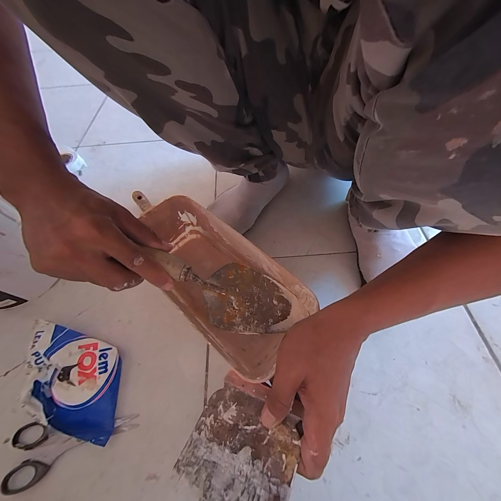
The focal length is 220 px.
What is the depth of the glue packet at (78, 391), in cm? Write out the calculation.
Edges: (26, 363), (118, 391)
Actual size ≈ 13.2 cm
Size in the image = √((118 - 26)² + (391 - 363)²) = 96 px
Distance from the camera = focal length · actual size / size in the image = 220 · 13.2 / 96 = 30.2 cm
